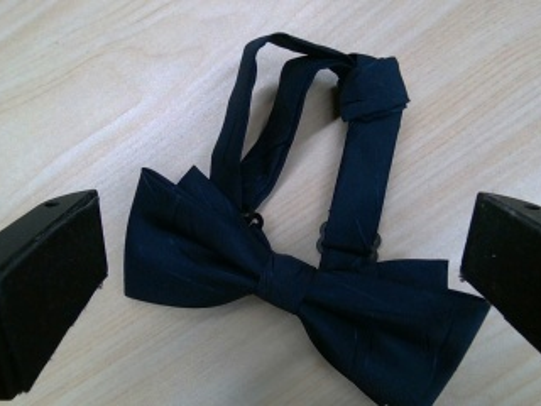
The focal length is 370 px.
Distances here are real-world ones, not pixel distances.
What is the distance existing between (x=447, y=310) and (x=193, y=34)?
13.8 cm

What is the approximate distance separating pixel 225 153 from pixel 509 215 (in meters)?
0.088

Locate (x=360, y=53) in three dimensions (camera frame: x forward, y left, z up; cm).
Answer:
(14.8, -3.6, 6.0)

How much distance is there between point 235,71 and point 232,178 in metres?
0.049

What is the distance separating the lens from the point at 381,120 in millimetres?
140

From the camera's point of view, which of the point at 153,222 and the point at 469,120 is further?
the point at 469,120

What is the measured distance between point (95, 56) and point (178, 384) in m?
0.138

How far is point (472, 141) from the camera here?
14.2cm

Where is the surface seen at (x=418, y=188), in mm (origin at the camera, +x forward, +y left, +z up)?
(142, -56, 5)

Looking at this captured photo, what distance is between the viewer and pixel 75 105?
0.496 feet

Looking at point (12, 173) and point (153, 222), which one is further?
point (12, 173)

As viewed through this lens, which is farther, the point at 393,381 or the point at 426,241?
the point at 426,241

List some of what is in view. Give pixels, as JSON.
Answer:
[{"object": "dark navy bow tie", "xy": [298, 279]}]

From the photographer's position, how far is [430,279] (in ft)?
0.376

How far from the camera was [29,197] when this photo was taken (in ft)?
0.486

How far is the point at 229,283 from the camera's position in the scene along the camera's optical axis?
118 millimetres

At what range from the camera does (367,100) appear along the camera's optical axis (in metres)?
0.138

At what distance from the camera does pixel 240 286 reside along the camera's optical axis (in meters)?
0.117
